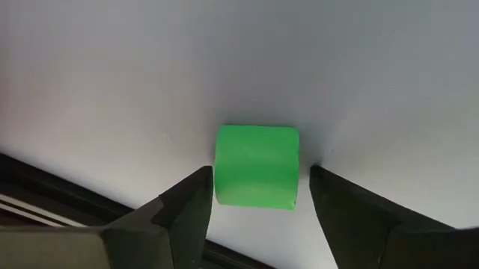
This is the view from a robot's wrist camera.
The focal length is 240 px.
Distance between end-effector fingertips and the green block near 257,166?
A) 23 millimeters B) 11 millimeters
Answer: A) 23 millimeters
